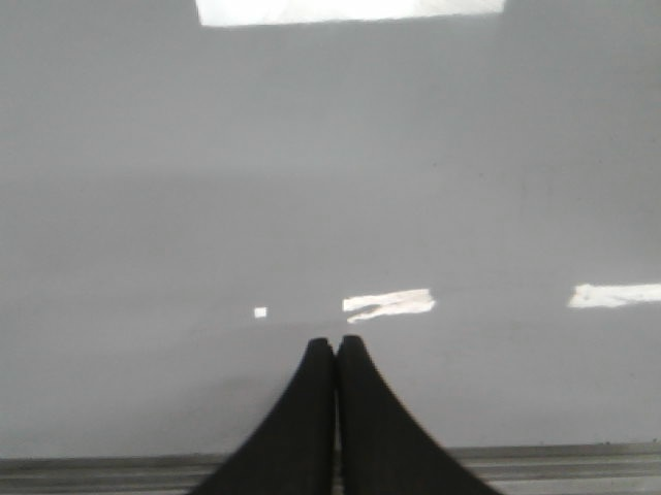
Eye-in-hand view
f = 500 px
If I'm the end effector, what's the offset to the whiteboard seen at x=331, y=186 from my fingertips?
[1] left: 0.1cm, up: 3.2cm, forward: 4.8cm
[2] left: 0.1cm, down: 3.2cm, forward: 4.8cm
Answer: [1] left: 0.1cm, up: 3.2cm, forward: 4.8cm
